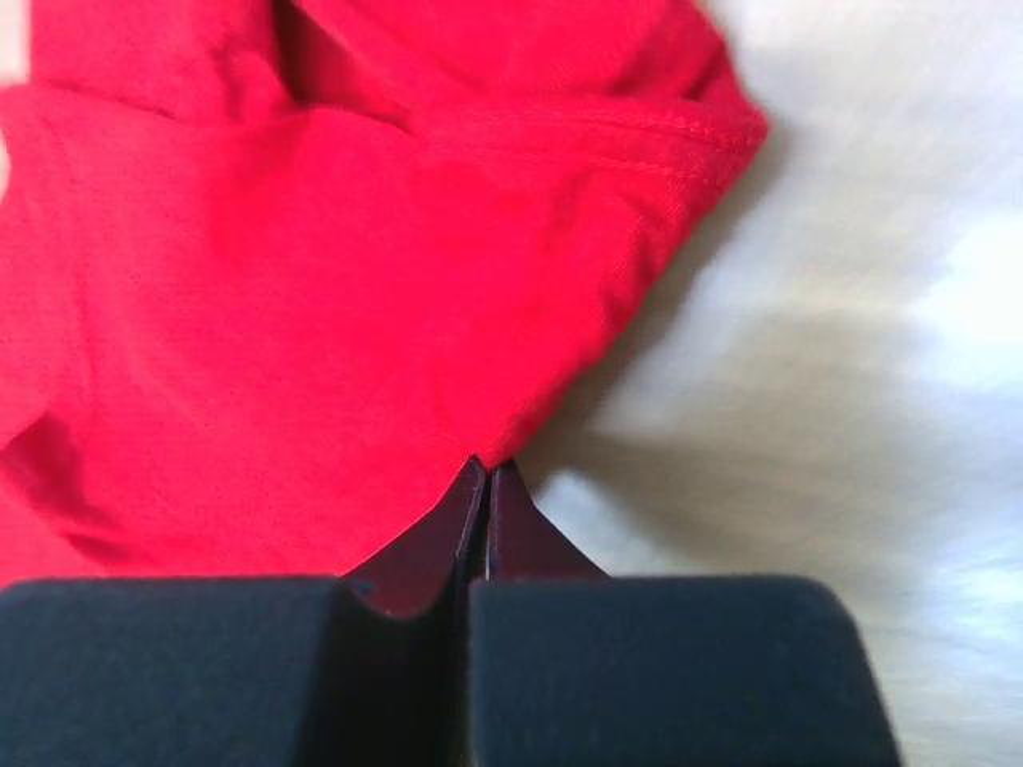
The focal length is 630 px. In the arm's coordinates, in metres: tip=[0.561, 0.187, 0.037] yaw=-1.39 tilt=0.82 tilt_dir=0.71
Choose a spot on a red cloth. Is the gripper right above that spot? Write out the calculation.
Red cloth: pixel (325, 240)
Spot straight below the gripper: (510, 458)
Gap right in the picture ≈ -0.054 m
Gap up in the picture ≈ 0.055 m
Picture right, in the arm's axes = (cos(yaw), sin(yaw)) = (cos(-1.39), sin(-1.39)) = (0.180, -0.984)
Picture up, in the arm's axes = (-sin(yaw), cos(yaw)) = (0.984, 0.180)
Move = gap right × picture right + gap up × picture up = -0.054 × (0.180, -0.984) + 0.055 × (0.984, 0.180) = (0.044, 0.063) m
New position = tip + move = (0.561, 0.187) + (0.044, 0.063) = (0.605, 0.250) m
Distance to move = √(0.044² + 0.063²) = 0.077 m
Lined up (within 0.02 m)? 0.077 ≥ 0.02, so no
